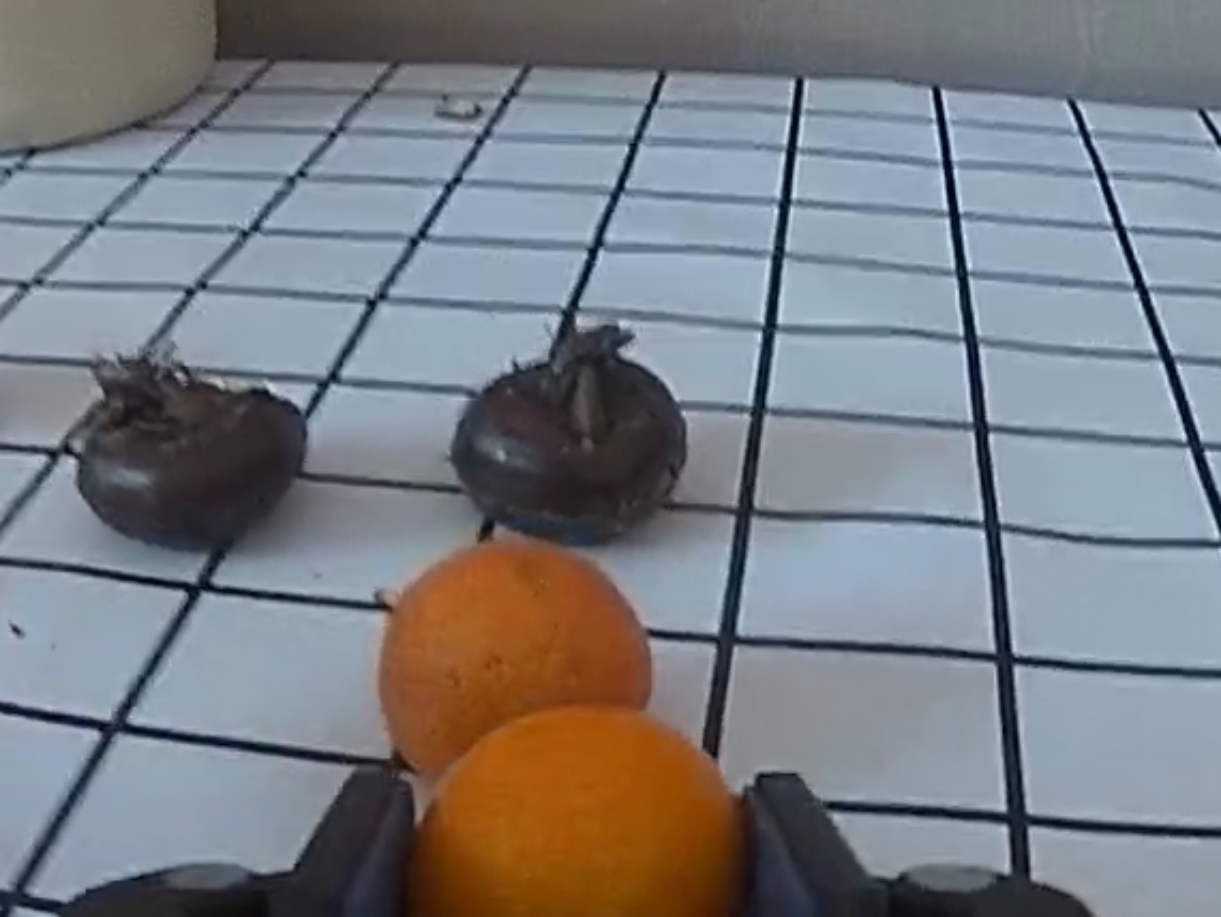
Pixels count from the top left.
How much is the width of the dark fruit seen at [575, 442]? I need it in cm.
Looks like 3.9 centimeters.
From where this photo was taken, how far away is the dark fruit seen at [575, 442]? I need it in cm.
The camera is 28.3 centimeters from the dark fruit seen at [575, 442].
